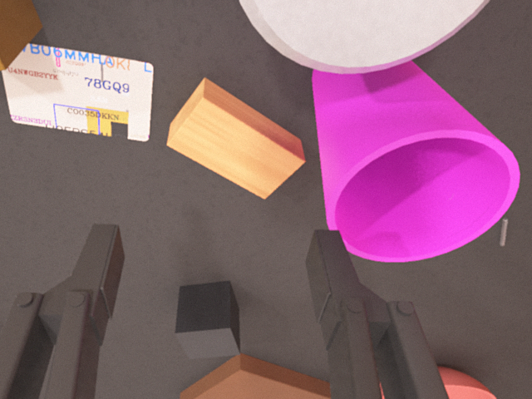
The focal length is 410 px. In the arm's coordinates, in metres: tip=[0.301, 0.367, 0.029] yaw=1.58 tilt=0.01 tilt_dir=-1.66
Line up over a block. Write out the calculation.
Block: at (234, 140)
Spot straight below the gripper: (220, 84)
Gap right in the image: about 0.010 m
Gap up in the image: about -0.023 m
Image right, in the arm's axes = (cos(yaw), sin(yaw)) = (cos(1.58), sin(1.58)) = (-0.009, 1.000)
Image up, in the arm's axes = (-sin(yaw), cos(yaw)) = (-1.000, -0.009)
Move = gap right * image right + gap up * image up = 0.010 * (-0.009, 1.000) + (-0.023) * (-1.000, -0.009) = (0.023, 0.010) m
Goal = tip + move = (0.301, 0.367) + (0.023, 0.010) = (0.324, 0.377) m
Length of the move = sqrt(0.023^2 + 0.010^2) = 0.025 m
Lined up to begin with (within 0.02 m)? 0.025 >= 0.02, so no
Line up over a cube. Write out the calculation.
Cube: at (208, 320)
Spot straight below the gripper: (220, 84)
Gap right in the image: about -0.003 m
Gap up in the image: about -0.197 m
Image right, in the arm's axes = (cos(yaw), sin(yaw)) = (cos(1.58), sin(1.58)) = (-0.009, 1.000)
Image up, in the arm's axes = (-sin(yaw), cos(yaw)) = (-1.000, -0.009)
Move = gap right * image right + gap up * image up = -0.003 * (-0.009, 1.000) + (-0.197) * (-1.000, -0.009) = (0.197, -0.001) m
Goal = tip + move = (0.301, 0.367) + (0.197, -0.001) = (0.498, 0.366) m
Length of the move = sqrt(0.197^2 + (-0.001)^2) = 0.197 m
Lined up to begin with (within 0.02 m)? 0.197 >= 0.02, so no
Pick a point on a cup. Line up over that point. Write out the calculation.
Cup: at (409, 179)
Spot straight below the gripper: (220, 84)
Gap right in the image: about 0.094 m
Gap up in the image: about -0.012 m
Image right, in the arm's axes = (cos(yaw), sin(yaw)) = (cos(1.58), sin(1.58)) = (-0.009, 1.000)
Image up, in the arm's axes = (-sin(yaw), cos(yaw)) = (-1.000, -0.009)
Move = gap right * image right + gap up * image up = 0.094 * (-0.009, 1.000) + (-0.012) * (-1.000, -0.009) = (0.011, 0.094) m
Goal = tip + move = (0.301, 0.367) + (0.011, 0.094) = (0.312, 0.461) m
Length of the move = sqrt(0.011^2 + 0.094^2) = 0.095 m
Lined up to begin with (within 0.02 m)? 0.095 >= 0.02, so no
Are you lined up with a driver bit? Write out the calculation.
Driver bit: at (504, 231)
Spot straight below the gripper: (220, 84)
Gap right in the image: about 0.224 m
Gap up in the image: about -0.113 m
Image right, in the arm's axes = (cos(yaw), sin(yaw)) = (cos(1.58), sin(1.58)) = (-0.009, 1.000)
Image up, in the arm's axes = (-sin(yaw), cos(yaw)) = (-1.000, -0.009)
Move = gap right * image right + gap up * image up = 0.224 * (-0.009, 1.000) + (-0.113) * (-1.000, -0.009) = (0.111, 0.225) m
Goal = tip + move = (0.301, 0.367) + (0.111, 0.225) = (0.412, 0.592) m
Length of the move = sqrt(0.111^2 + 0.225^2) = 0.251 m
Lined up (within 0.02 m)? 0.251 >= 0.02, so no
